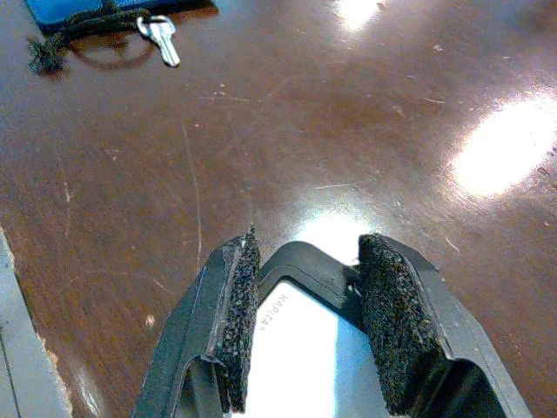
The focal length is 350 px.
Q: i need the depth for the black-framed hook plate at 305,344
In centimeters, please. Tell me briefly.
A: 10.4 cm or so.
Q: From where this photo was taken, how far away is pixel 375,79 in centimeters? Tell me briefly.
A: Depth: 19.5 cm.
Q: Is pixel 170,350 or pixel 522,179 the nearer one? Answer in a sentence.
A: Pixel 170,350 is in front.
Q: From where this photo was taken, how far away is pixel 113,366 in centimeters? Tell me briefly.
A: Close to 9.5 cm.
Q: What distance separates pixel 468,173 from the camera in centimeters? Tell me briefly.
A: 15.5 cm or so.
